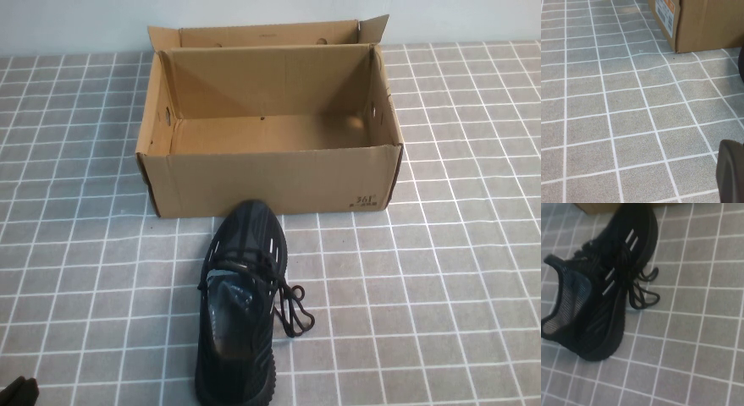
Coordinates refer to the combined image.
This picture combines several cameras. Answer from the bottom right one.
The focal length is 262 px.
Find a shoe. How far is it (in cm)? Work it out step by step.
Position in the image: (601, 290)
Opposite edges: (549, 339), (655, 217)
Span in the image = √((655 - 549)² + (339 - 217)²) = 162 px
Real span ≈ 24.4 cm
Depth = focal length × real span / span in the image = 262 × 24.4 / 162 = 39.5 cm
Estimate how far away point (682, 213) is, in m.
0.417
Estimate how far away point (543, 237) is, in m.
0.563
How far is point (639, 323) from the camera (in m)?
0.388
